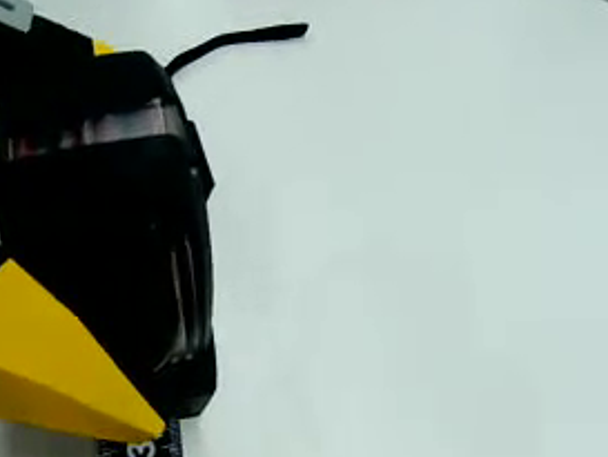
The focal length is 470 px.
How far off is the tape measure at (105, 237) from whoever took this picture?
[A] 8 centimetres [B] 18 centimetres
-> [A]
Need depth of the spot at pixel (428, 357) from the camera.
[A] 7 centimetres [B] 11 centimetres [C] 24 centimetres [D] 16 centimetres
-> [D]
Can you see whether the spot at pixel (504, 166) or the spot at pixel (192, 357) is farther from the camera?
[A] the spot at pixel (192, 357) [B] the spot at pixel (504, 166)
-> [B]
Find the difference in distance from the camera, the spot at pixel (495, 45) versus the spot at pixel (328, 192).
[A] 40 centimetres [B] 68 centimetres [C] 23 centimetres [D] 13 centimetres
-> [D]
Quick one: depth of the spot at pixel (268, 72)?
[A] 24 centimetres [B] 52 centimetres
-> [A]
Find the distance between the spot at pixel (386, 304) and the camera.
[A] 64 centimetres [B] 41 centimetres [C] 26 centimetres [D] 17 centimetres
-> [D]
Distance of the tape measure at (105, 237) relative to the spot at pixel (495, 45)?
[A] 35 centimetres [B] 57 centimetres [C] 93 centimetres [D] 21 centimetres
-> [A]
